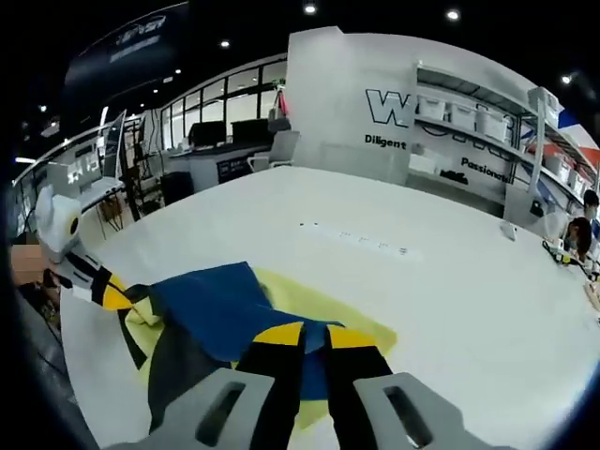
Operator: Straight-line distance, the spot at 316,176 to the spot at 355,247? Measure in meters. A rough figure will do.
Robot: About 0.59 meters apart.
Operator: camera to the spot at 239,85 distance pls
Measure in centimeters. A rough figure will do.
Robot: 307 centimeters, roughly.
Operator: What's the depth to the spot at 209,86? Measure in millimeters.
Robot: 3310 millimeters or so.
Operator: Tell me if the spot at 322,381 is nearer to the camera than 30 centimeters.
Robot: Yes
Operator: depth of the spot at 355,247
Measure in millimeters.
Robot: Looks like 379 millimeters.
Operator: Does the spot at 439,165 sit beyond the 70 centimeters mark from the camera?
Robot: Yes
